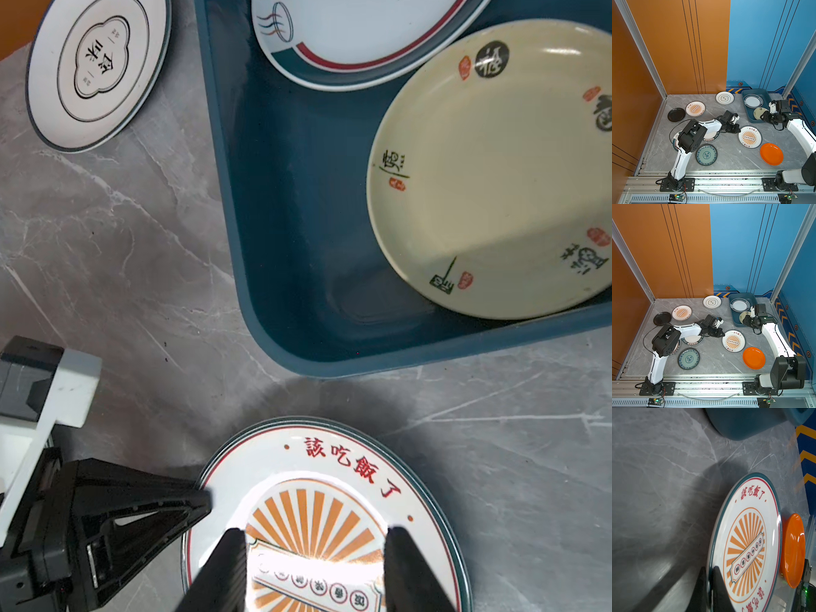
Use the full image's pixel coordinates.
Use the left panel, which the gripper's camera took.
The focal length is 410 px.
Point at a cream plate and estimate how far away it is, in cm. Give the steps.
Position in the image: (521, 170)
Edge pixels: (442, 52), (607, 287)
Span in the image = √((607 − 442)² + (287 − 52)²) = 287 px
Real span ≈ 15.2 cm
Depth = focal length × real span ÷ span in the image = 410 × 15.2 ÷ 287 = 21.7 cm
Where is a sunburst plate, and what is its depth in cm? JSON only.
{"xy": [312, 466], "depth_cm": 25.3}
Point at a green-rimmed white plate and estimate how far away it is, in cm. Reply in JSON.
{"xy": [370, 19], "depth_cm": 27.0}
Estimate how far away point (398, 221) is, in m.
0.25
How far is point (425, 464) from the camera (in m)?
0.24
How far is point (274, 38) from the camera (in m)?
0.29
